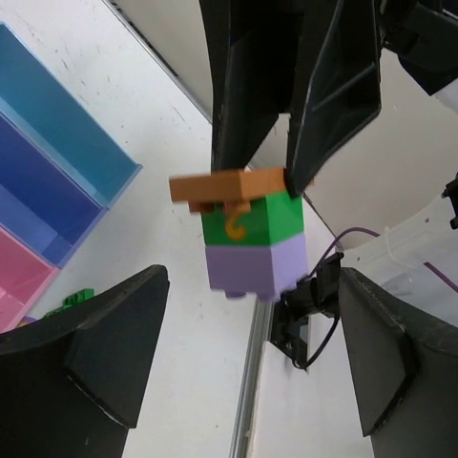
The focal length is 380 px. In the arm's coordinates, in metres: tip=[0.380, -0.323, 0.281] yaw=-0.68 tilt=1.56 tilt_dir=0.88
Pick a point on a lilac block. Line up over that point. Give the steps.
Lilac block: pixel (265, 271)
Where the gripper would land: (250, 274)
Gap right in the picture ≈ -0.002 m
Gap up in the picture ≈ -0.003 m
Picture right, in the arm's axes = (cos(yaw), sin(yaw)) = (cos(-0.68), sin(-0.68)) = (0.778, -0.629)
Picture up, in the arm's axes = (-sin(yaw), cos(yaw)) = (0.629, 0.778)
Move = gap right × picture right + gap up × picture up = -0.002 × (0.778, -0.629) + (-0.003) × (0.629, 0.778) = (-0.003, -0.001) m
Target = tip + move = (0.380, -0.323) + (-0.003, -0.001) = (0.377, -0.324) m
Length of the move = √((-0.003)² + (-0.001)²) = 0.003 m
Lined up before the move (within 0.02 m)? 0.003 < 0.02, so yes
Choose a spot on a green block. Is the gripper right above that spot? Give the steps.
Green block: pixel (274, 219)
Where the gripper would land: (250, 274)
Gap right in the picture ≈ -0.009 m (as if seen from straight overhead; perspective puts the point's pixel right of the landing spot)
Gap up in the picture ≈ 0.012 m
Picture right, in the arm's axes = (cos(yaw), sin(yaw)) = (cos(-0.68), sin(-0.68)) = (0.778, -0.629)
Picture up, in the arm's axes = (-sin(yaw), cos(yaw)) = (0.629, 0.778)
Move = gap right × picture right + gap up × picture up = -0.009 × (0.778, -0.629) + 0.012 × (0.629, 0.778) = (0.001, 0.015) m
Target = tip + move = (0.380, -0.323) + (0.001, 0.015) = (0.381, -0.308) m
Length of the move = √(0.001² + 0.015²) = 0.015 m
Lined up (within 0.02 m)? 0.015 < 0.02, so yes
